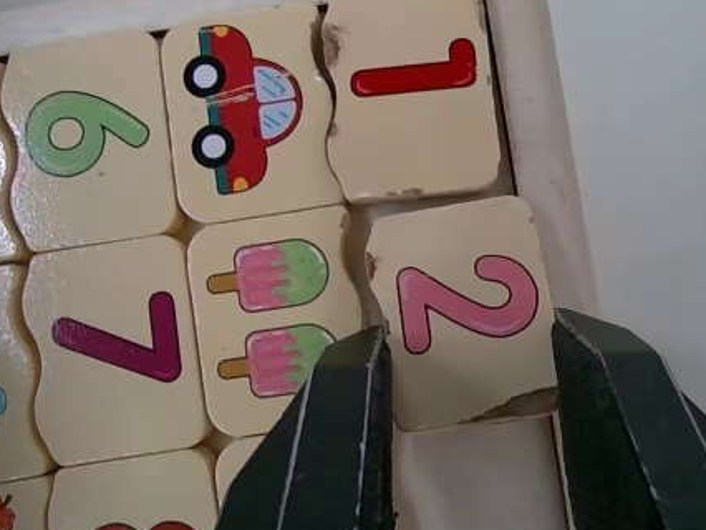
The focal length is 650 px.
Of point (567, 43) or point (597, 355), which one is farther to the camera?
point (567, 43)

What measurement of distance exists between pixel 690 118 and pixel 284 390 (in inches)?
3.27

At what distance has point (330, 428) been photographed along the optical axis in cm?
7.2

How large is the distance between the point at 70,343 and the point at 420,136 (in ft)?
0.222

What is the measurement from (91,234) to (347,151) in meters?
0.045

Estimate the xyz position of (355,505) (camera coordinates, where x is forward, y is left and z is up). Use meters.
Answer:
(0.062, 0.000, -0.023)

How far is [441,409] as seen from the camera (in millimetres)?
94

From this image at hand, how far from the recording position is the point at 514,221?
10.1 centimetres

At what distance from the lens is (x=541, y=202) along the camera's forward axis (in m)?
0.108

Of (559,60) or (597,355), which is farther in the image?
(559,60)

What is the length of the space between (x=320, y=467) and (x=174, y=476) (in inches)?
1.99

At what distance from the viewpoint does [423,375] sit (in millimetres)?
96

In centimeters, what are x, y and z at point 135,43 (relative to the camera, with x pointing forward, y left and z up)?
(11.8, 3.7, 3.8)

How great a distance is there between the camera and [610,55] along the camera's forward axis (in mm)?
112

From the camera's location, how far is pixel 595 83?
11.2 centimetres

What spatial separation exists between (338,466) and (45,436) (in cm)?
6.7

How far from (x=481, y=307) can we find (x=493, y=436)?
0.024 metres

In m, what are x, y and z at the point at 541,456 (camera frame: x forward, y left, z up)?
(0.105, -0.031, -0.032)

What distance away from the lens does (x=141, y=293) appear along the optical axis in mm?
112

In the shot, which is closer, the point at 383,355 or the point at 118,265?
the point at 383,355

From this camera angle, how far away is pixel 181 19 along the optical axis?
0.118 meters
